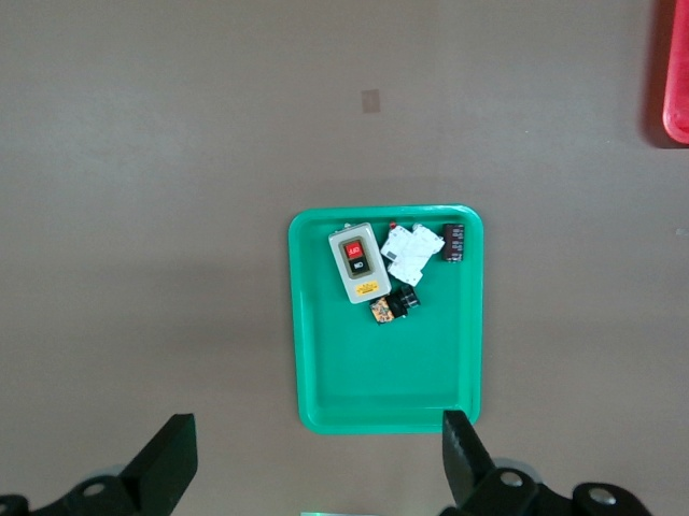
Question: How much distance separates the camera from the spot at pixel (171, 363)? Use millimetres.
Answer: Relative to the camera, the spot at pixel (171, 363) sits at a depth of 635 mm.

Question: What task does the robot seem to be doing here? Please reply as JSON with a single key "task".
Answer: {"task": "picking up or sorting small parts in a tray"}

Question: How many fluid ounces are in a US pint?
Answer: 16 fluid ounces

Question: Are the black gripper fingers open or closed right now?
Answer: The gripper is open, with its two fingers spread wide apart.

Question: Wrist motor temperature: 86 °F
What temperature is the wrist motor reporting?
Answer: The wrist motor is reporting 86 °F.

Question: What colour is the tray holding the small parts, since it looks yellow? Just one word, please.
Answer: Green

